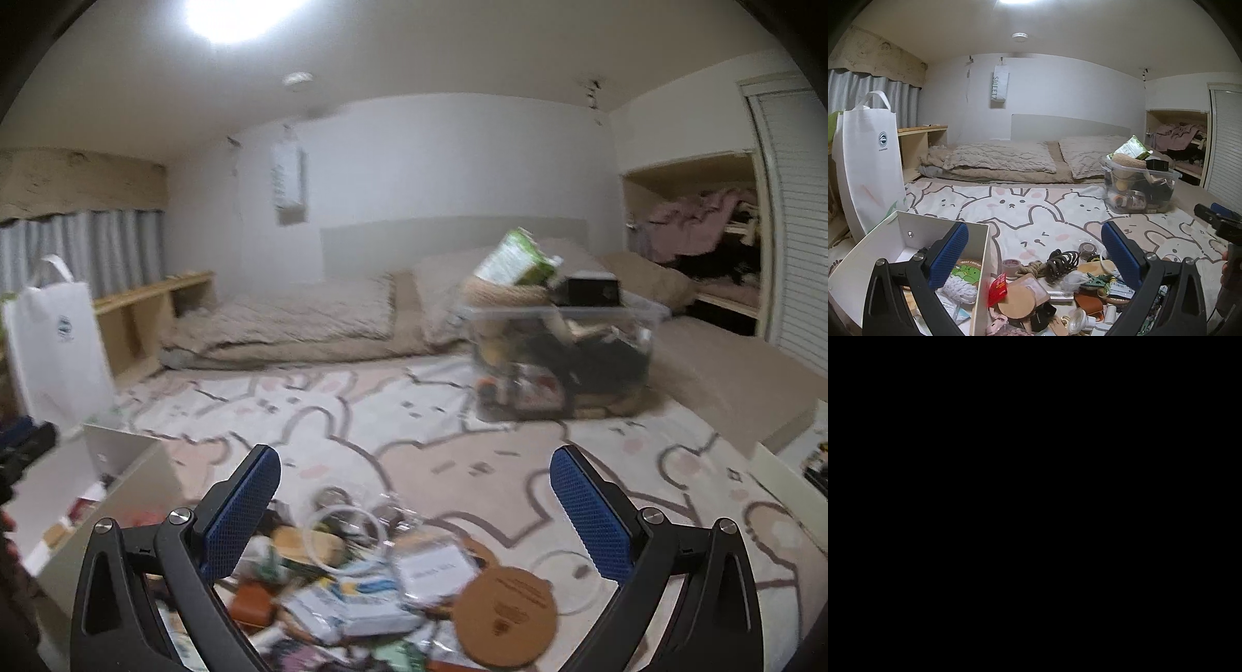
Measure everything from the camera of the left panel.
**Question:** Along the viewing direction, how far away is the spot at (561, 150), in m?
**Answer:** 1.100m

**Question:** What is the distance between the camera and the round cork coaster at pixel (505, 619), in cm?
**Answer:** 18.4cm

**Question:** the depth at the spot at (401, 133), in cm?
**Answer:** 107.7cm

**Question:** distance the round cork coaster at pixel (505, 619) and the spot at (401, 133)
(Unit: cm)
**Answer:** 144.0cm

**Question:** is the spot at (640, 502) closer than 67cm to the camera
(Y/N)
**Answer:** Y

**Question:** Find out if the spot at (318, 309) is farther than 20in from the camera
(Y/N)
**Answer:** Y

